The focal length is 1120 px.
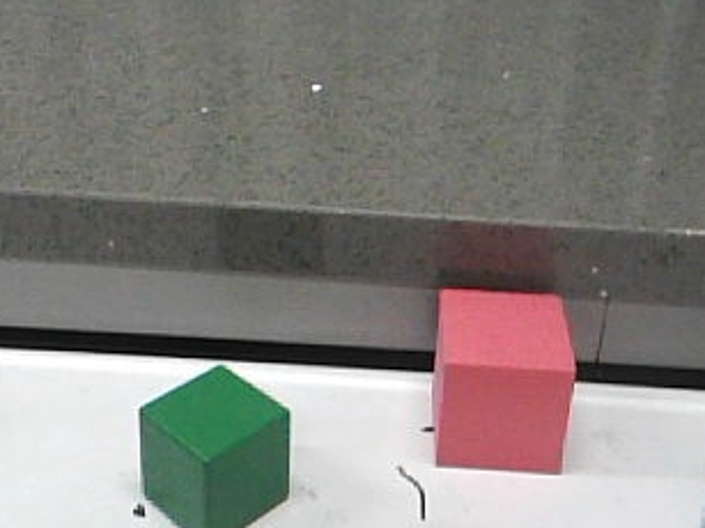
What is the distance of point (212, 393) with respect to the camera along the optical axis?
50.2 centimetres

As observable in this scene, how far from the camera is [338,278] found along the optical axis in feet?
1.892

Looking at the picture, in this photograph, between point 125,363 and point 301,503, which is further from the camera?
point 125,363

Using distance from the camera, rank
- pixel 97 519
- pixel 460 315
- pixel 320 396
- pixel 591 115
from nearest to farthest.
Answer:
1. pixel 97 519
2. pixel 460 315
3. pixel 320 396
4. pixel 591 115

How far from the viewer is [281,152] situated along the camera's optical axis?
604 mm

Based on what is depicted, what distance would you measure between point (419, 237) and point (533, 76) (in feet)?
0.655

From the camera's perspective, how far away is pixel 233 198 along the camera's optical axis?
55.8cm

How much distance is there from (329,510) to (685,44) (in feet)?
1.418

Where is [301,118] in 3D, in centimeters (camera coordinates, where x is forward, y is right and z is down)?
(64.1, -2.9, -8.4)

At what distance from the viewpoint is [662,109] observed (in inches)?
26.47

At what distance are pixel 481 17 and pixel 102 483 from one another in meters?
0.442

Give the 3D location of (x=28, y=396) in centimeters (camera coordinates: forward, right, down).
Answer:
(57.4, -16.3, 6.6)

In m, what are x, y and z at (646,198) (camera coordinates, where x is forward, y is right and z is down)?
(0.575, 0.149, -0.034)

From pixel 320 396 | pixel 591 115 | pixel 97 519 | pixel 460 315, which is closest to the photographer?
pixel 97 519

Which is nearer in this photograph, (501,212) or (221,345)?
(501,212)

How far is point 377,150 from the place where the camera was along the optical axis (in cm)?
61.0

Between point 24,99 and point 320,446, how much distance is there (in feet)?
0.895

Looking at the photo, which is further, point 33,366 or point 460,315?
point 33,366

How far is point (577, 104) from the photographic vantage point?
674mm

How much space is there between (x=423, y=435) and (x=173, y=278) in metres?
0.150

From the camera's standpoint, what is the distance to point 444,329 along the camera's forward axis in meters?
0.530

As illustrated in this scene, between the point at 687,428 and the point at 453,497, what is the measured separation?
13.1 centimetres

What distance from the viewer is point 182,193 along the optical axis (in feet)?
1.840
